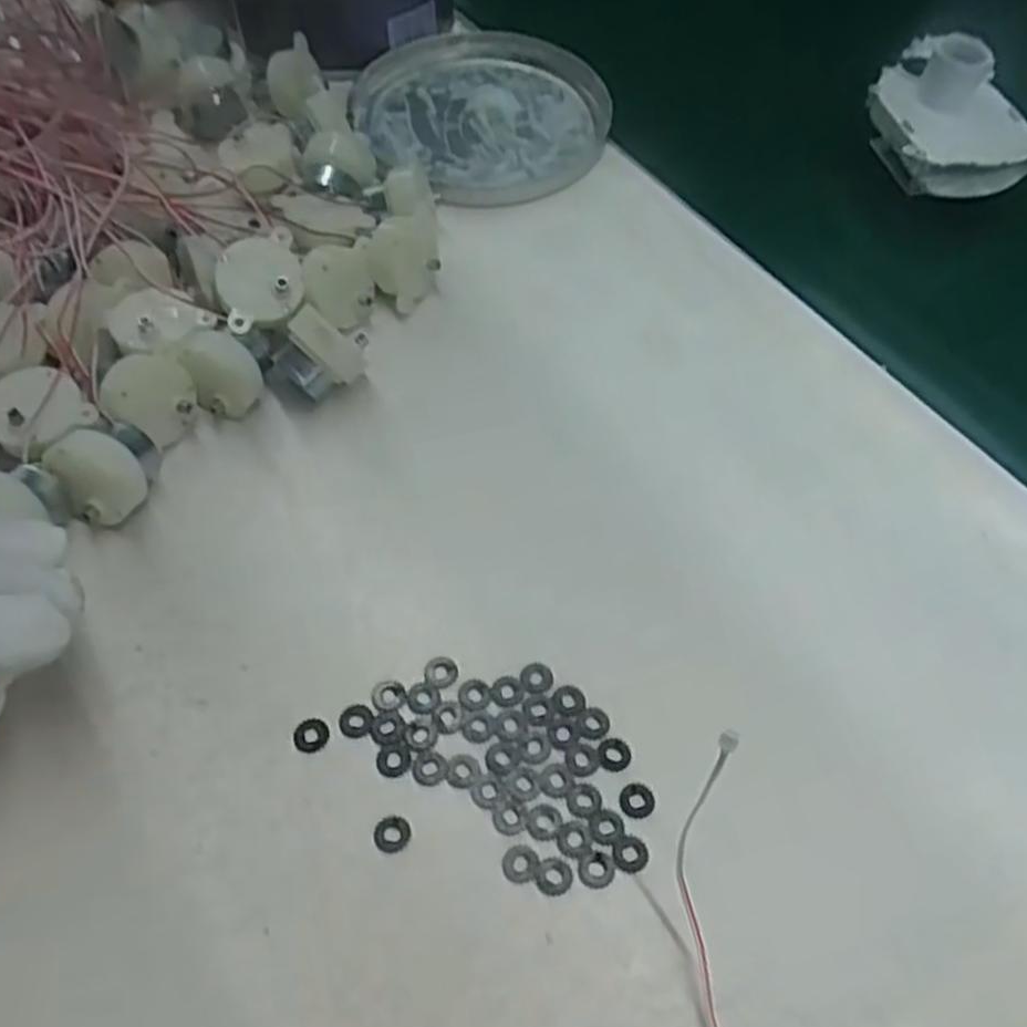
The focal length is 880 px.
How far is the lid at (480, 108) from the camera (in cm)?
45.3
